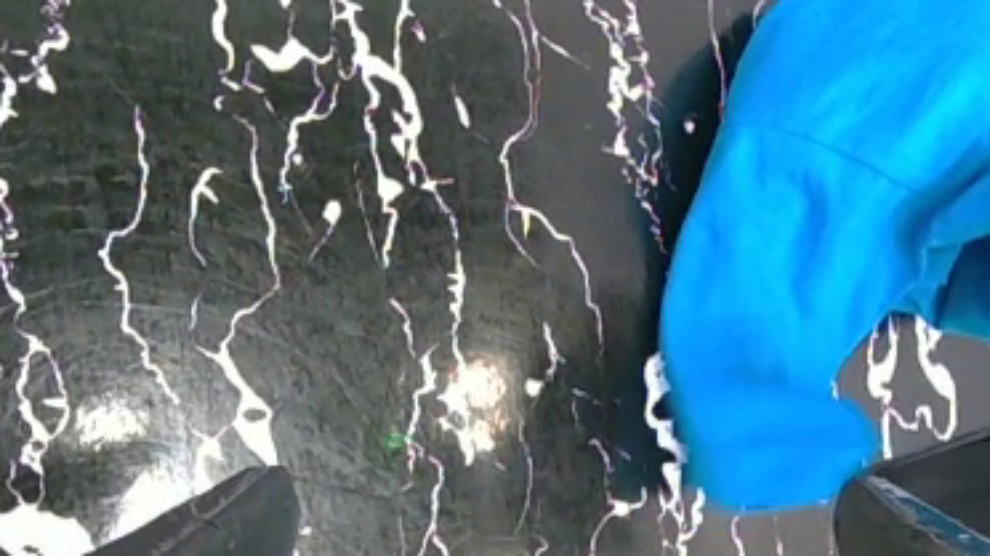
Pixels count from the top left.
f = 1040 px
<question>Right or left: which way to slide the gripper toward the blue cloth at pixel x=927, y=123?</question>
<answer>My answer: right.</answer>
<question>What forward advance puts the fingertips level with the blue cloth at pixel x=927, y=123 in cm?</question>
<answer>21.9 cm forward.</answer>
